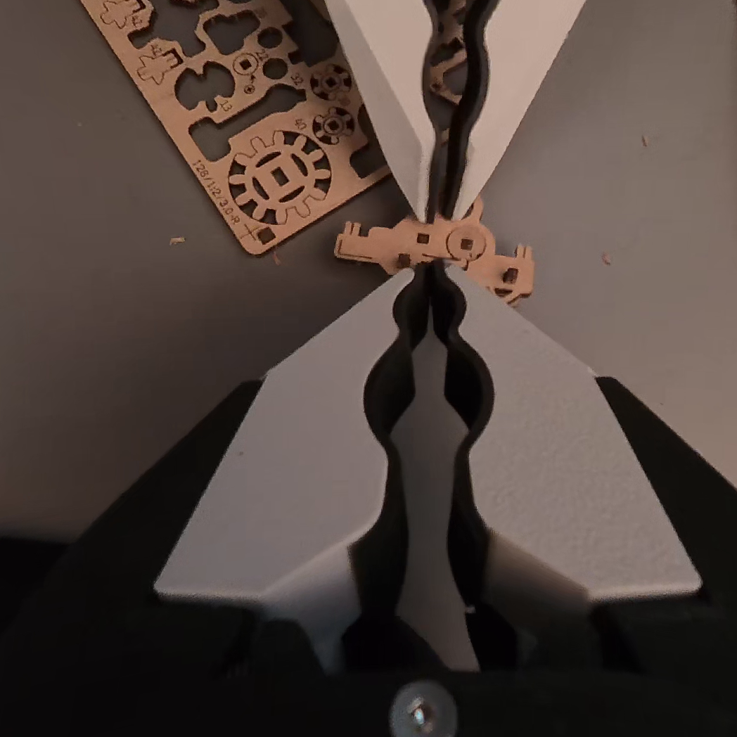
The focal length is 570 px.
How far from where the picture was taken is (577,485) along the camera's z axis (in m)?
0.076

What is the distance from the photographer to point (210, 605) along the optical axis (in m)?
0.068

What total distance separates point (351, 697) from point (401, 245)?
0.121 m

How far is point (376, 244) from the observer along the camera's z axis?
15.7 cm

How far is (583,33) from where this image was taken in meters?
0.171

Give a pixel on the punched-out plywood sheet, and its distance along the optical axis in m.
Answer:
(196,28), 0.183 m

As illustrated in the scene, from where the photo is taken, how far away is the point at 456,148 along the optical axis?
0.139 meters

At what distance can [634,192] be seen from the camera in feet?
0.534

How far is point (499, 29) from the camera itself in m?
0.121

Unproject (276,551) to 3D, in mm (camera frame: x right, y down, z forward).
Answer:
(-11, 22, 73)

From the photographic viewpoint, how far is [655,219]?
0.161 metres

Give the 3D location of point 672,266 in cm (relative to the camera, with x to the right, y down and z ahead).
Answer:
(9.2, -3.1, 15.9)
